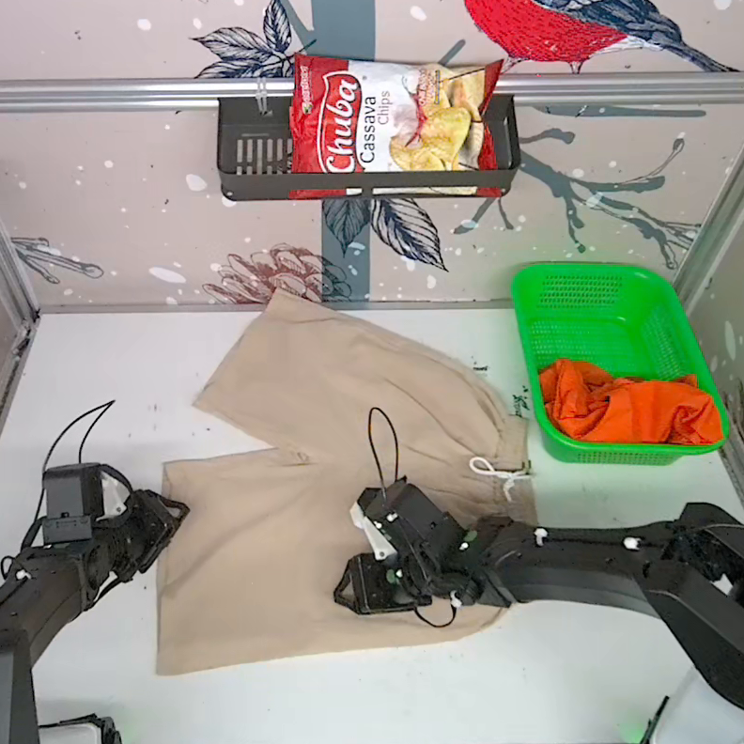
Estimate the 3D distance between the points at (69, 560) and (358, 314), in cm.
73.0
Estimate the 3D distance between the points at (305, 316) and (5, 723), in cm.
87.6
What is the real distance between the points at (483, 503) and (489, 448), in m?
0.098
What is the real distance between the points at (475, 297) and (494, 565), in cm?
72.3
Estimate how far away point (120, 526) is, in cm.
79.0
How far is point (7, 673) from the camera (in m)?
0.442
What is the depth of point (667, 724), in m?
0.609
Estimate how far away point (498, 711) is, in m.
0.813
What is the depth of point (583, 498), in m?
0.994
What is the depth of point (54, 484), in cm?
71.7
